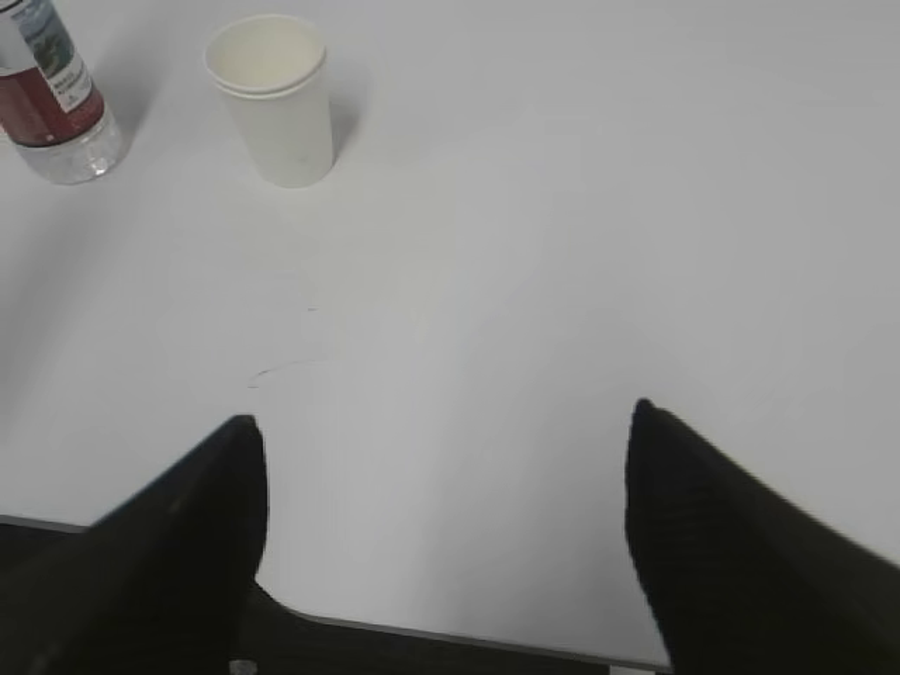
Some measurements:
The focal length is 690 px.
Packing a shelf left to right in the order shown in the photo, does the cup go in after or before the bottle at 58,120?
after
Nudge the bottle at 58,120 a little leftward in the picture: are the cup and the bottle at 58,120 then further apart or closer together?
further apart
